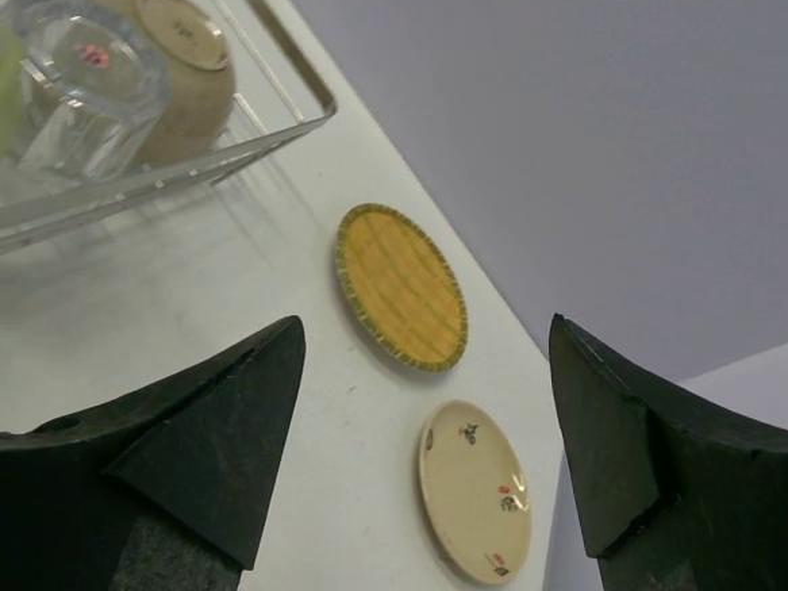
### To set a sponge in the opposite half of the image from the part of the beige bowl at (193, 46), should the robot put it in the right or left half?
right

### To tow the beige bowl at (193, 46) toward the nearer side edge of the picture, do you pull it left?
yes

